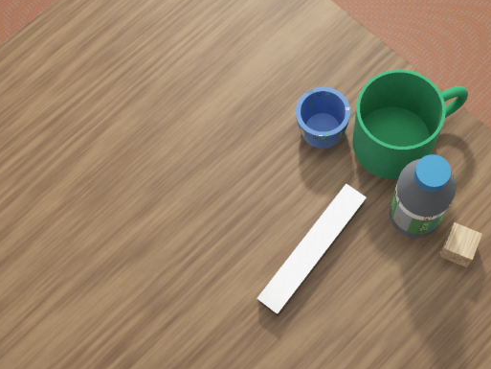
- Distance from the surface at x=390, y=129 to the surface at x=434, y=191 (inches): 6 inches
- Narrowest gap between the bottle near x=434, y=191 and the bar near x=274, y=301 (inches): 1 inch
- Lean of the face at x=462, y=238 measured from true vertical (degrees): 90 degrees
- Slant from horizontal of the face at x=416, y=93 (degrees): 90 degrees
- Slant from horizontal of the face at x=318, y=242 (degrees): 0 degrees
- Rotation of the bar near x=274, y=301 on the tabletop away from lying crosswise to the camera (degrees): 51 degrees
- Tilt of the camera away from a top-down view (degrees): 22 degrees
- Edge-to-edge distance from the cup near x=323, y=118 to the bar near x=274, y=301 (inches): 2 inches
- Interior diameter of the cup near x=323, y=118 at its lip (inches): 2 inches
